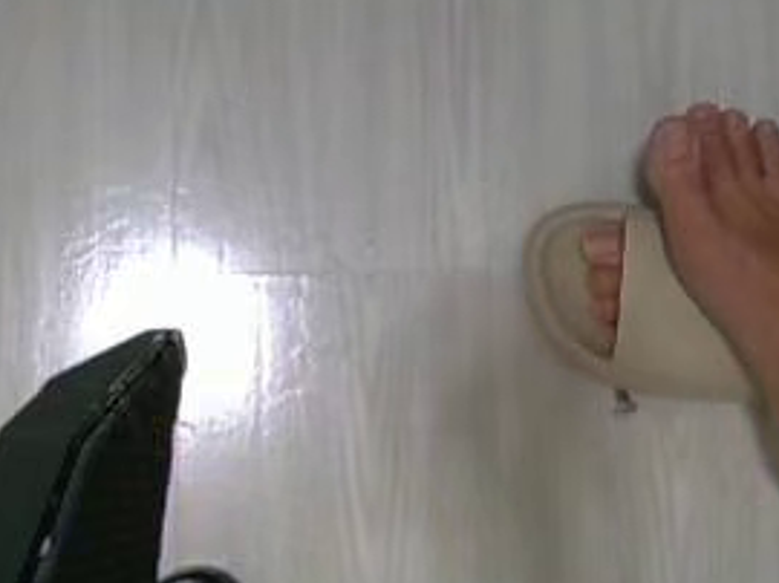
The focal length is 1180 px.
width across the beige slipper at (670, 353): 3.0 inches
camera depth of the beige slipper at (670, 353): 24.9 inches
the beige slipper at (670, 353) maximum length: 4.7 inches
